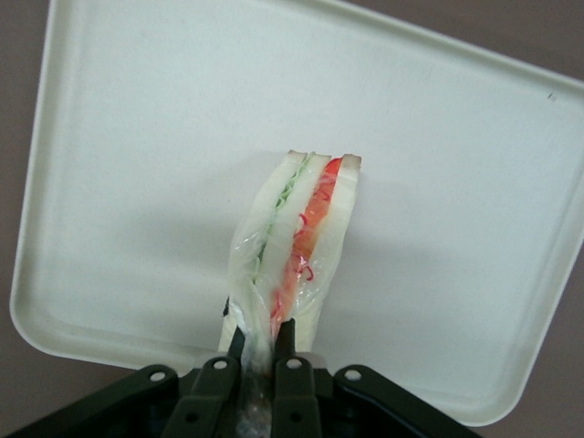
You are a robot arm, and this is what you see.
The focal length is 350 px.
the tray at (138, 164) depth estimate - 22.9 cm
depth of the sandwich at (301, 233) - 16.3 cm
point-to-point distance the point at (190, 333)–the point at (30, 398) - 12.4 cm
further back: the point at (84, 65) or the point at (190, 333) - The point at (190, 333)
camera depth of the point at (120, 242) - 23.7 cm
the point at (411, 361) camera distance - 27.5 cm
